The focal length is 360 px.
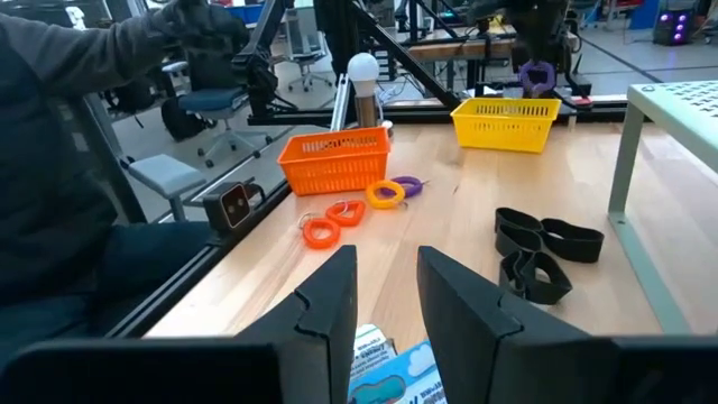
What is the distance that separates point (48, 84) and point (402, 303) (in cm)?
59.7

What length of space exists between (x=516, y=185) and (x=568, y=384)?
465 mm

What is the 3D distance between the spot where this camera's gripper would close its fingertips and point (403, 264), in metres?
0.253

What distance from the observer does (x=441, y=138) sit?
650 mm

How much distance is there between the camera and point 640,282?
0.982 ft

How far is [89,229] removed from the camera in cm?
56.1

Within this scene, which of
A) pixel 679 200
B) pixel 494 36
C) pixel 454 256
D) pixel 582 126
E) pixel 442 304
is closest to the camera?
pixel 442 304

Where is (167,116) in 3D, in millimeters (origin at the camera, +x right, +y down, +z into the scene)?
(-1869, -817, 3565)

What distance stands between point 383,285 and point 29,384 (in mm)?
310

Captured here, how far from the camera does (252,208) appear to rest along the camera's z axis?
18.43 inches

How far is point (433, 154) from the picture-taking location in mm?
592

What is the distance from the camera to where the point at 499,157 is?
553mm

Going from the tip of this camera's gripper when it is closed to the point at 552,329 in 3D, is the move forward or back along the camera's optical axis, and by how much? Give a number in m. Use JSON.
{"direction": "back", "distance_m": 0.049}

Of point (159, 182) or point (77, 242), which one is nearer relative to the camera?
point (77, 242)

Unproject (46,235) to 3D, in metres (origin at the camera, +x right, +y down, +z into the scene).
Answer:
(-0.439, 0.051, 0.508)

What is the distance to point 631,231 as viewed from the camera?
35.8cm

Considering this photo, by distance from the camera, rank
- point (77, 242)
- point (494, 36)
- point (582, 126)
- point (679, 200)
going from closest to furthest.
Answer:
point (679, 200) → point (77, 242) → point (582, 126) → point (494, 36)

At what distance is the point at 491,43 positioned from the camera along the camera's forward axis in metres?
1.718

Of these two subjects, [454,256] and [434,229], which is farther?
[434,229]

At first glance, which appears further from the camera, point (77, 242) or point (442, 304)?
point (77, 242)

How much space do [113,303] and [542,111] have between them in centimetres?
74.8

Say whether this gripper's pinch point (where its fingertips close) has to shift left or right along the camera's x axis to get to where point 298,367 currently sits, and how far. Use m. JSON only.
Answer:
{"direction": "left", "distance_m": 0.017}

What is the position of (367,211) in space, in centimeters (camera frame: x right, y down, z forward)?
(1.2, 1.5, 45.4)

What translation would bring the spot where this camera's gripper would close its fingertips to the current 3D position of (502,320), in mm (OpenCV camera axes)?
(15, 3, -46)

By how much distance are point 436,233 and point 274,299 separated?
0.597ft

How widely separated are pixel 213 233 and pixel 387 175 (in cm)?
25.4

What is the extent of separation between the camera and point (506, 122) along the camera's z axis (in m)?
0.546
